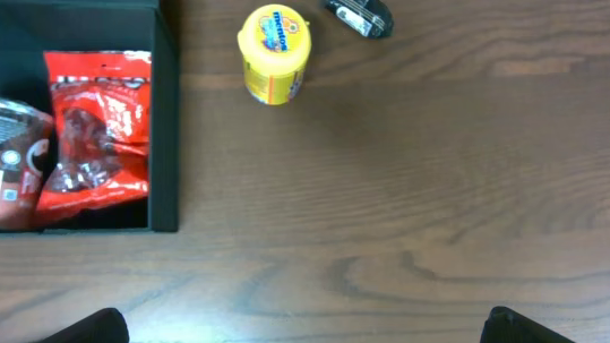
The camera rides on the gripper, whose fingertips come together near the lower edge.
Input: How far is the red snack bag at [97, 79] beyond where the jaws currently end, along the gripper axis? A rough figure will do.
Output: Estimated 26 centimeters.
Input: How far off are the gripper fingertips from the can at [274, 35]? A rough figure will do.
Output: The gap is 25 centimeters.
Input: is the red snack bag on the gripper's right side
Output: no
Input: End effector frame, image vertical: up or down toward the red snack bag?
Output: It's up.
